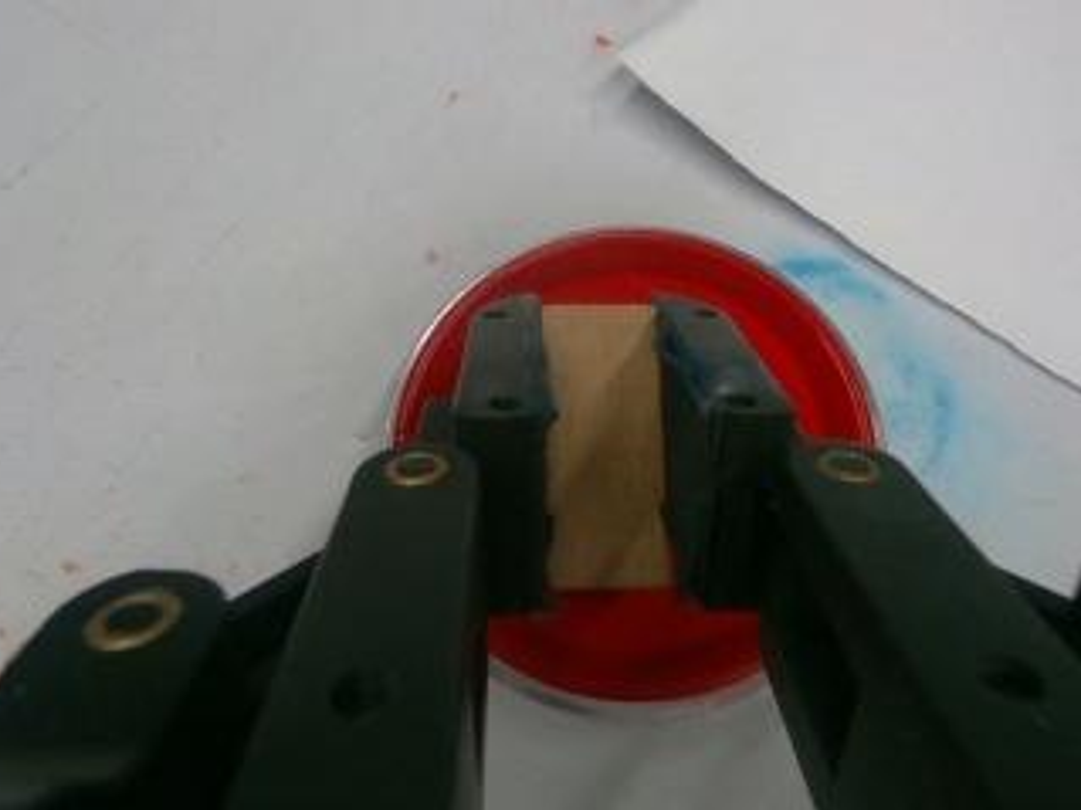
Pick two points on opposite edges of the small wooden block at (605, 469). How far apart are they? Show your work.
Actual span ≈ 3.8 cm
Edge pixels: (599, 307), (611, 588)
Span in pixels = √((611 - 599)² + (588 - 307)²) = 281 px
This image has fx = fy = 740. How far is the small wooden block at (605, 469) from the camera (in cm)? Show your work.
Depth = focal length · actual span / span in pixels = 740 · 3.8 / 281 = 10.0 cm
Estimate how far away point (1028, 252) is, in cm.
13.6
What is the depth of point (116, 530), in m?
0.13
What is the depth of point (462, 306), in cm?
12.1
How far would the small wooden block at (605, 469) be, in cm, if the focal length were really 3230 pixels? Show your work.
Depth = focal length · actual span / span in pixels = 3230 · 3.8 / 281 = 43.7 cm
